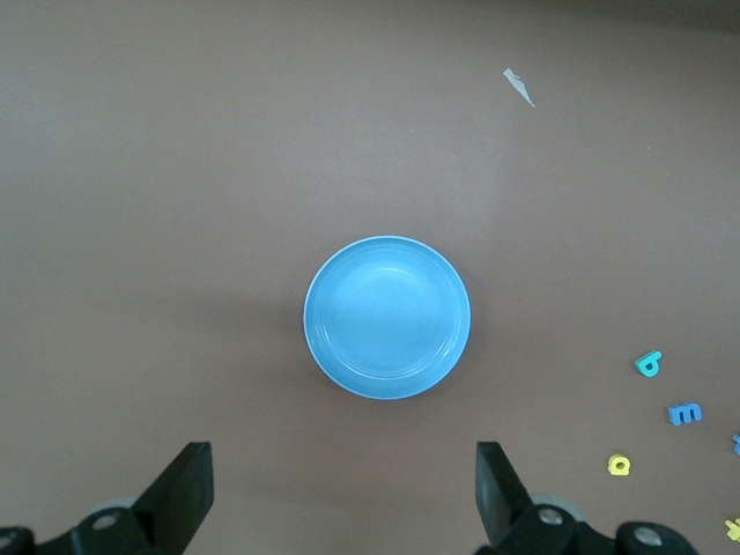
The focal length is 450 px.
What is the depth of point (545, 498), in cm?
58.3
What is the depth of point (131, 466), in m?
0.579
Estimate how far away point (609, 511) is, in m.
0.590
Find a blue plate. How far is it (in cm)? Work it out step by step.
Pixel: (386, 319)
Edges: (303, 317), (471, 317)
Size in pixels = 471 − 303 = 168 px
True size ≈ 19.8 cm
Distance from the camera = focal length × true size / size in pixels = 450 × 19.8 / 168 = 53.0 cm
